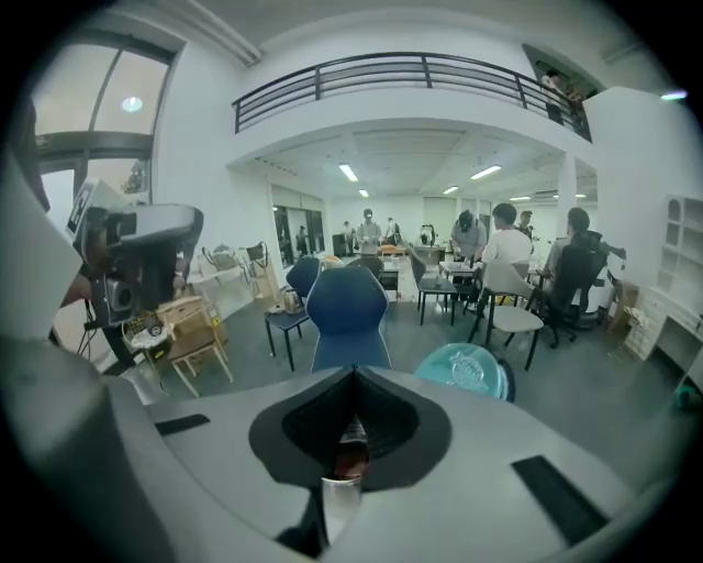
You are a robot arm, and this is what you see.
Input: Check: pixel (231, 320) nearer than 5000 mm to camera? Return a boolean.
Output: true
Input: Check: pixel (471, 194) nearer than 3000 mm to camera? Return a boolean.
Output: false
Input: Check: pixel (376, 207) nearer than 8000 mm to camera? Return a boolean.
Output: true
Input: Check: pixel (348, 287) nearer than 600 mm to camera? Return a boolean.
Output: false
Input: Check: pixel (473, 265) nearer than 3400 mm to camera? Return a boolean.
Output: true
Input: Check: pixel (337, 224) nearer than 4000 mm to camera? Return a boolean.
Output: false
